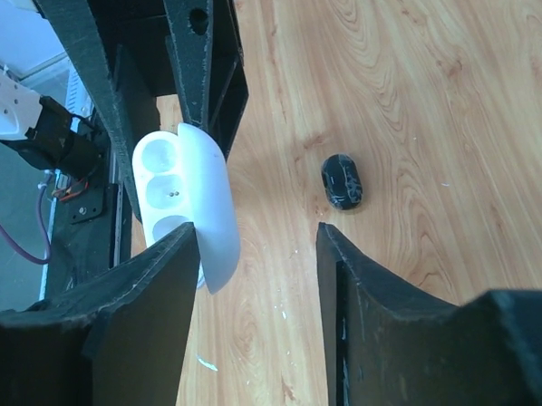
With respect to the fingers, the white charging case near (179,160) is located on the left.
The along-axis distance from the fingertips to the white charging case works out to 2.4 cm.
